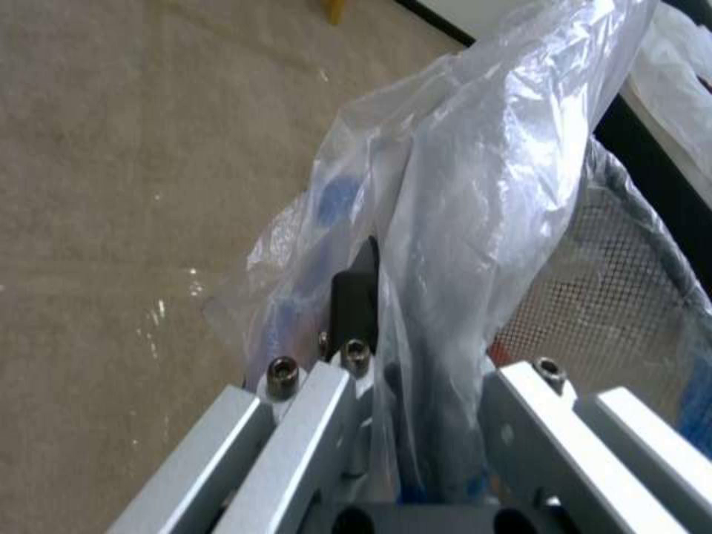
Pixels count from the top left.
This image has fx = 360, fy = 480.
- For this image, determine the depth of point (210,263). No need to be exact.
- 60 centimeters or so.
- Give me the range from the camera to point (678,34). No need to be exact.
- About 194 centimeters.
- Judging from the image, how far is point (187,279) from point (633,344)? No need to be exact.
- Around 56 centimeters.
